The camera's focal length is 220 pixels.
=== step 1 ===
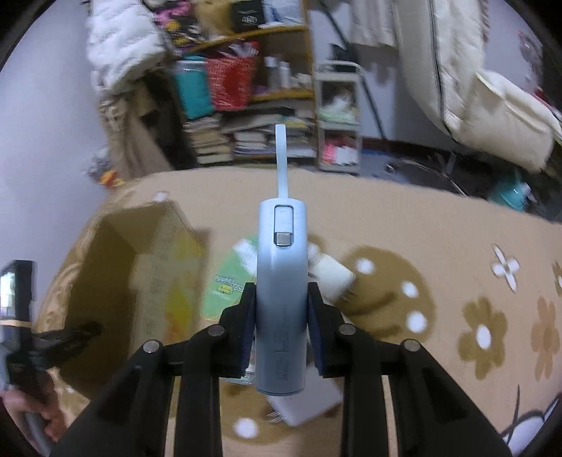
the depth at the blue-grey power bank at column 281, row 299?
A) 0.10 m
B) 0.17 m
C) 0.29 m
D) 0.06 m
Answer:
A) 0.10 m
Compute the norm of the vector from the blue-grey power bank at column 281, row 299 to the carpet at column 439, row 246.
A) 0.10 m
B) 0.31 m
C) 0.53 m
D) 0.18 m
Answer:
B) 0.31 m
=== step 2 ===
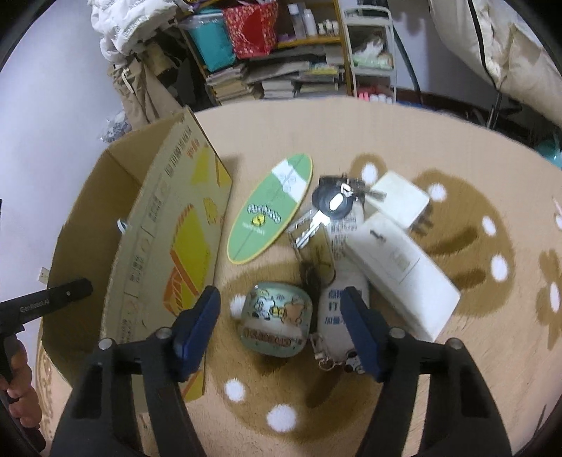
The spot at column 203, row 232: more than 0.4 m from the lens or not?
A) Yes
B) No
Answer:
B) No
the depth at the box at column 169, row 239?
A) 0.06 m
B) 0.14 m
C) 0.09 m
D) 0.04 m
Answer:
B) 0.14 m
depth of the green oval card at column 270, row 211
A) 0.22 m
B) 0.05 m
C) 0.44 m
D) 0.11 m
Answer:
A) 0.22 m
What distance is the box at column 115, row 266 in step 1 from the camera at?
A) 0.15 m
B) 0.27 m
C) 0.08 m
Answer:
B) 0.27 m
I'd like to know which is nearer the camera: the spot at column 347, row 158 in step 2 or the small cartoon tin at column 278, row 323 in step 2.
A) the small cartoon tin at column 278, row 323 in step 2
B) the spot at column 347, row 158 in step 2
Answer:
A) the small cartoon tin at column 278, row 323 in step 2
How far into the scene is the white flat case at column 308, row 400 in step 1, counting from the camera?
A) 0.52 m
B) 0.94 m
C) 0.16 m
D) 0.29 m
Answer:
C) 0.16 m
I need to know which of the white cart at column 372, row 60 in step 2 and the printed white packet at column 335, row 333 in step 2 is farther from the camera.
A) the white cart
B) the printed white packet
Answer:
A) the white cart
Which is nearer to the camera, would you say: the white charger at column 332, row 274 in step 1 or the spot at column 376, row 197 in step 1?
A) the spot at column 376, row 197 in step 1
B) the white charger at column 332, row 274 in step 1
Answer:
B) the white charger at column 332, row 274 in step 1
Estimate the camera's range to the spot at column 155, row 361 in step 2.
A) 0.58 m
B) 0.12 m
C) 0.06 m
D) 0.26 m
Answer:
C) 0.06 m
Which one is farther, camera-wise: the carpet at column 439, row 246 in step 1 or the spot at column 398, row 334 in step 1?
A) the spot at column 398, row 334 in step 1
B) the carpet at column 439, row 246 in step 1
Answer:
B) the carpet at column 439, row 246 in step 1
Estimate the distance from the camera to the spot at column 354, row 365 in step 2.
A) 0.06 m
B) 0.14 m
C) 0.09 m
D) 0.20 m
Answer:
B) 0.14 m
